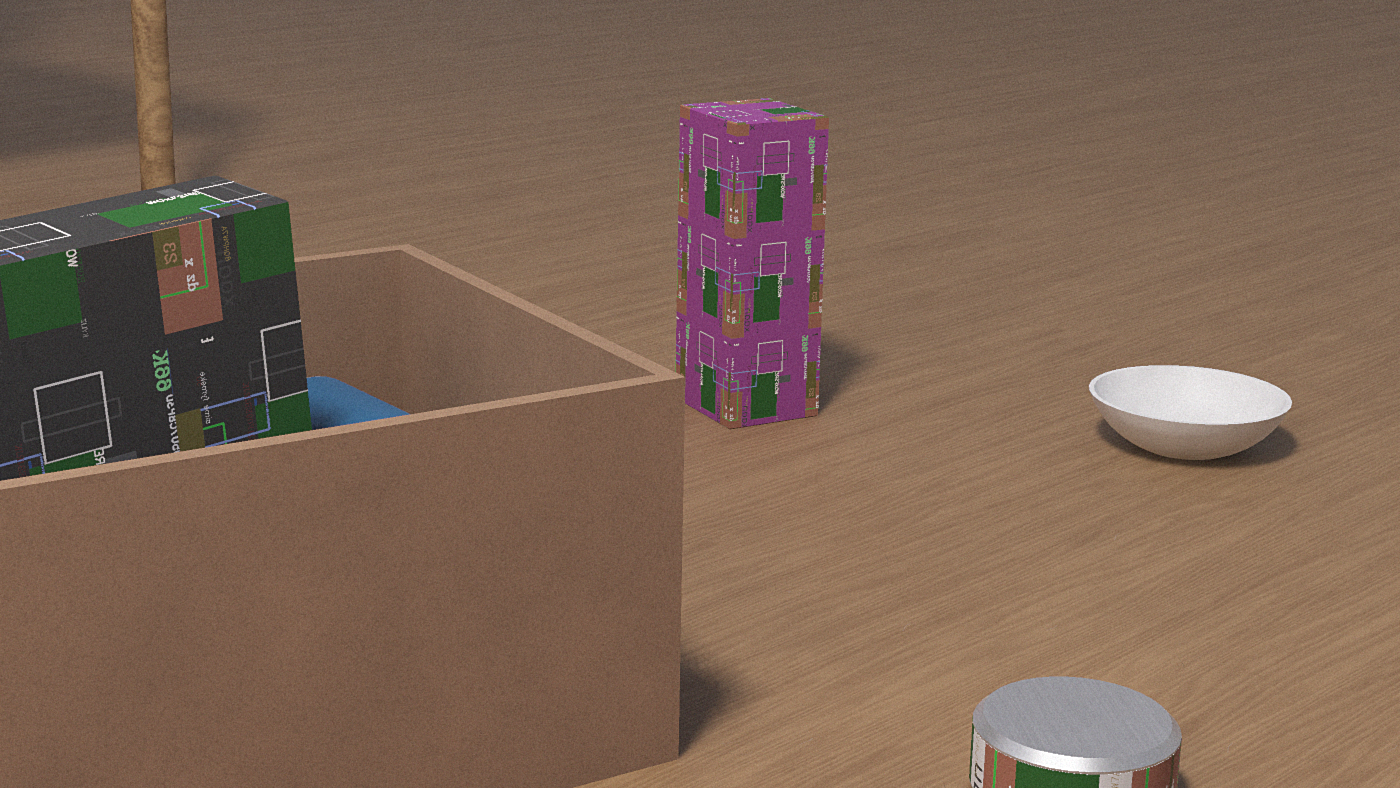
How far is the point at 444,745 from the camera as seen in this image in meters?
0.872

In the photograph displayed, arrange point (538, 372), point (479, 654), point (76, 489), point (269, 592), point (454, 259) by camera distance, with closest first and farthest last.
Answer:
point (76, 489), point (269, 592), point (479, 654), point (538, 372), point (454, 259)

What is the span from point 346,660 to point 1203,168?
153.3cm

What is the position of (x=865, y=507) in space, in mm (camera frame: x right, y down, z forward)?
(93, 64, 1240)

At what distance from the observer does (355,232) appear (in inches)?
73.17

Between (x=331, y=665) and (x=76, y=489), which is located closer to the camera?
(x=76, y=489)

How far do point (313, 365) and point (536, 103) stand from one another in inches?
56.53

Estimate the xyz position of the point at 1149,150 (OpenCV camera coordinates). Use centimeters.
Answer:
(46.5, -25.2, 228.0)

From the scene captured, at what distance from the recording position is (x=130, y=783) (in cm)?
80.2

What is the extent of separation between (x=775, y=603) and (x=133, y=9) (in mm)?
933

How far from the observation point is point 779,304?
1361 mm

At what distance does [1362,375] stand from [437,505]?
870mm

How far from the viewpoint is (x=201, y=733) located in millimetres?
813

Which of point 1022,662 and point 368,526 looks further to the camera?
point 1022,662

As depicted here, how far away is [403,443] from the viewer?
0.826 meters

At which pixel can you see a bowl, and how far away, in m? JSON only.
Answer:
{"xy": [1189, 404], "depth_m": 1.394}

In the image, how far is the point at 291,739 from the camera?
2.735 feet

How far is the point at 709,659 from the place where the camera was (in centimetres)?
103.8
